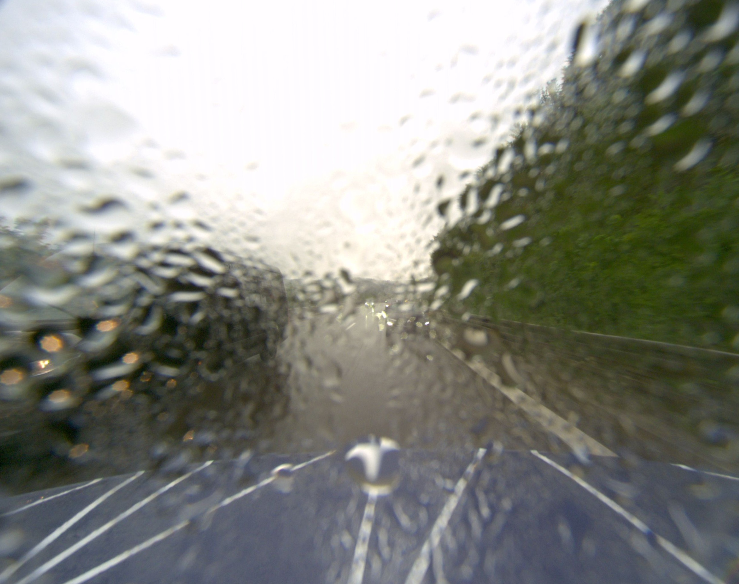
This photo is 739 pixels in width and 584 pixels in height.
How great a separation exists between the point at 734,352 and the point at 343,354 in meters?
7.90

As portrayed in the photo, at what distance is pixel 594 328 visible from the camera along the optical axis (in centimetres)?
655

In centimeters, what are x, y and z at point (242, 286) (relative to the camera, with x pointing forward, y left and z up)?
(647, 271, 10)

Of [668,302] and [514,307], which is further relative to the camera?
[514,307]

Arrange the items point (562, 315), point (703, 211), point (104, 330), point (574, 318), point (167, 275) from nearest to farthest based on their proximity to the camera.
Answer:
point (104, 330) → point (167, 275) → point (703, 211) → point (574, 318) → point (562, 315)

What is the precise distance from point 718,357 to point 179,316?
8003mm

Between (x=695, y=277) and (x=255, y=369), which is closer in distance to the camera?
(x=695, y=277)

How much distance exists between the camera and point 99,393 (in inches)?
126

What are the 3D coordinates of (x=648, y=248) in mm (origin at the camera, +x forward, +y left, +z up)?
(6338, -6380, 988)

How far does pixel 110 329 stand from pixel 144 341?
389 millimetres

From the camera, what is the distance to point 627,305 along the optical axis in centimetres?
691

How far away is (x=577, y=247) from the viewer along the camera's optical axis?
31.5 feet

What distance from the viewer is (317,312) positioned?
31859 mm

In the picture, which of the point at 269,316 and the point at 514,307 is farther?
the point at 514,307

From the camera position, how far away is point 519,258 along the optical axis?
605 inches

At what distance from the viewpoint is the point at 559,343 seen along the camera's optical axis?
486 cm

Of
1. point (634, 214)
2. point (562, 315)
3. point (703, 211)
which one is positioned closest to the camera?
point (703, 211)

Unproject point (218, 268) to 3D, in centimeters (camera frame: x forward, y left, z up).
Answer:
(587, 291, 43)

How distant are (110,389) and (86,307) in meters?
2.43

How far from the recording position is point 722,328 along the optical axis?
13.6 feet

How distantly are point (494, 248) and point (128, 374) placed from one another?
16824 millimetres

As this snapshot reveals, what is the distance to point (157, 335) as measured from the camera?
12.3 feet

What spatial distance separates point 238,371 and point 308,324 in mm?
13618
